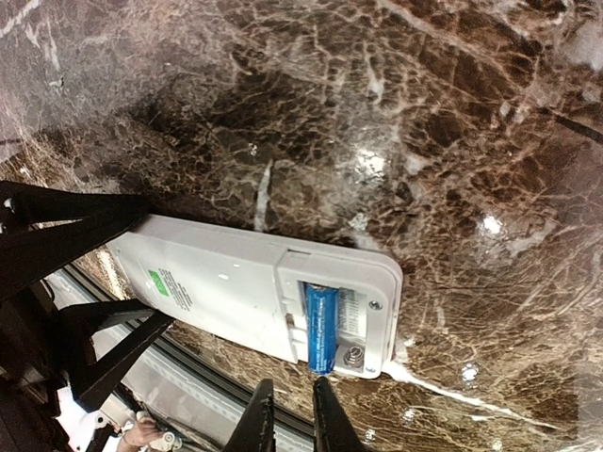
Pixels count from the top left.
(1) Which lies at a shorter distance from the camera: the spot at column 289, row 321 or the spot at column 111, row 274?
Solution: The spot at column 289, row 321.
(2) The blue battery @ column 320, row 328 is how far from the spot at column 42, row 60?
Solution: 0.182 m.
(3) Roughly how far is the spot at column 111, row 274 from the spot at column 401, row 267 in the actual scene?
Solution: 0.207 m.
(4) Let me check the distance from the spot at column 330, row 150 to the spot at column 289, row 85.
Solution: 0.020 m.
